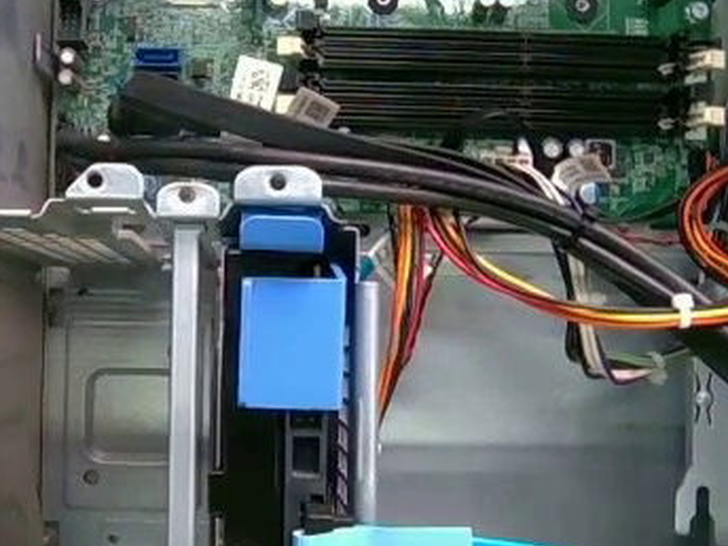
How far is the spot at pixel <580, 3> to the spot at pixel <544, 430> (centimetres)? Return JSON.
=> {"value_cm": 16.2}
Check whether the disk at <290, 337> lies at a greater depth than the spot at pixel <580, 3>. Return JSON.
=> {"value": false}
More than 73 cm between the camera and the spot at pixel <678, 365>? Return JSON.
=> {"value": false}
